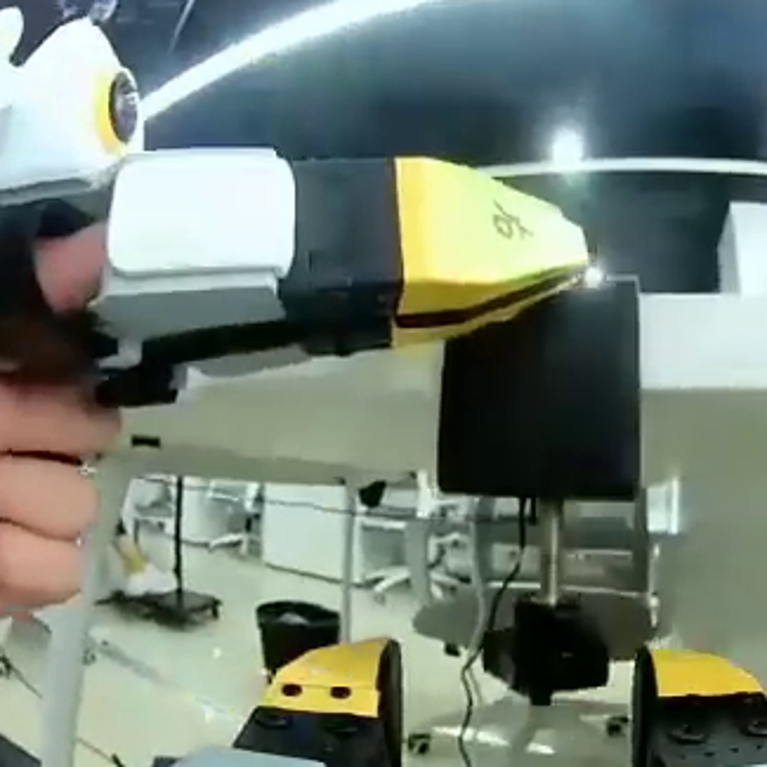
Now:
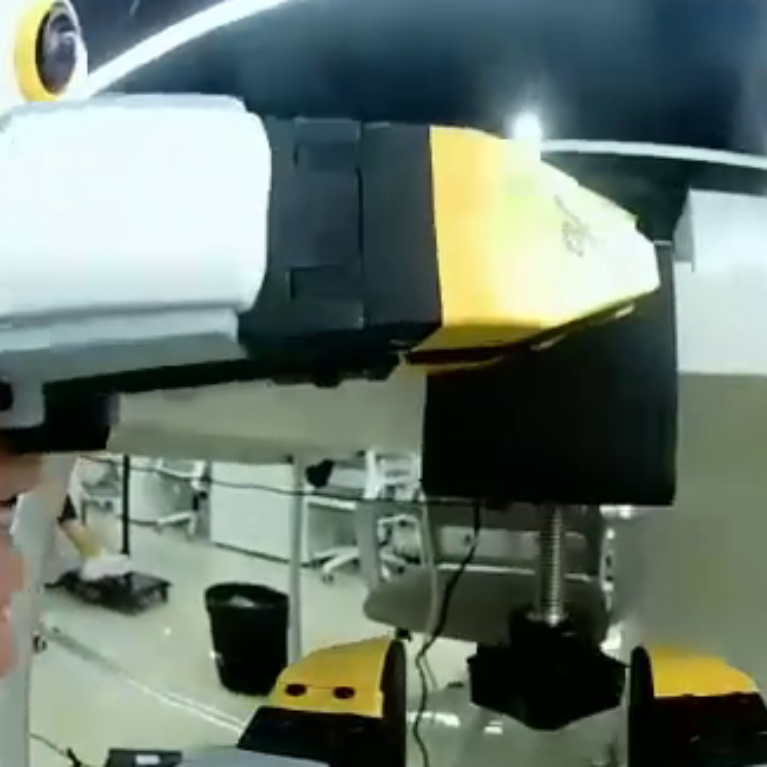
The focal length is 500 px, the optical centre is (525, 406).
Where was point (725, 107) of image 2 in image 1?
[757, 117]
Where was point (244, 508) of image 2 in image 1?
[297, 529]
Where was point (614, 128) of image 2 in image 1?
[647, 144]
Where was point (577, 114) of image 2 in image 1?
[608, 132]
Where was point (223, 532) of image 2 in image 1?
[275, 552]
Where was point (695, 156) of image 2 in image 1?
[730, 169]
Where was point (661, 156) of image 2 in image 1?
[698, 170]
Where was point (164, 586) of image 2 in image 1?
[215, 604]
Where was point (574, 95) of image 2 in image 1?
[604, 113]
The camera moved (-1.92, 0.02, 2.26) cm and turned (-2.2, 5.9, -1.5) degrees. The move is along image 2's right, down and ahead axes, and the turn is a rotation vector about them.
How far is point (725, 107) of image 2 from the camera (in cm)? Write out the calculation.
Match in image 1: (757, 117)
Lens distortion: too large to triangulate
Depth by eye ≈ 252.3 cm
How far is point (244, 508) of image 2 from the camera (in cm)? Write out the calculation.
Match in image 1: (297, 529)
Lens distortion: too large to triangulate
Depth by eye ≈ 276.1 cm
